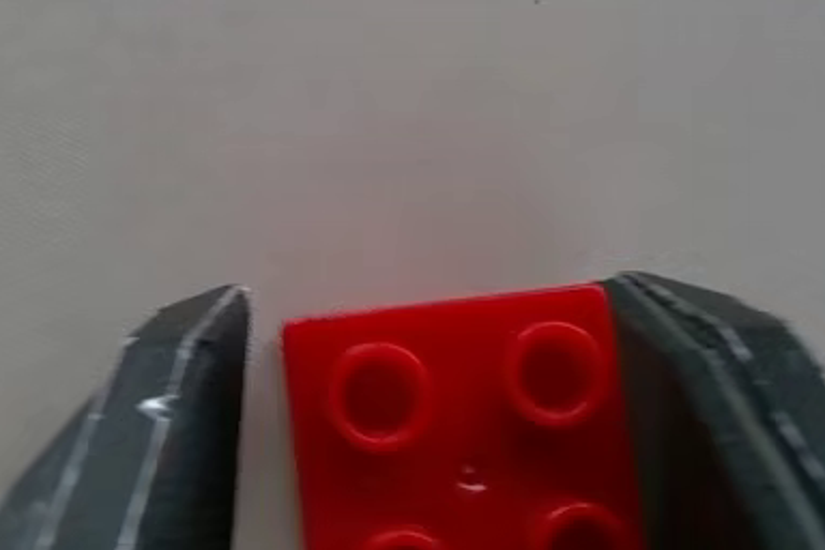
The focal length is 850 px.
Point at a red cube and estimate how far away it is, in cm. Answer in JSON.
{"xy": [469, 475], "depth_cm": 8.6}
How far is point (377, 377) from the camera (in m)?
0.089
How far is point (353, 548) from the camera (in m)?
0.085
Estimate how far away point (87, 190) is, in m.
0.109
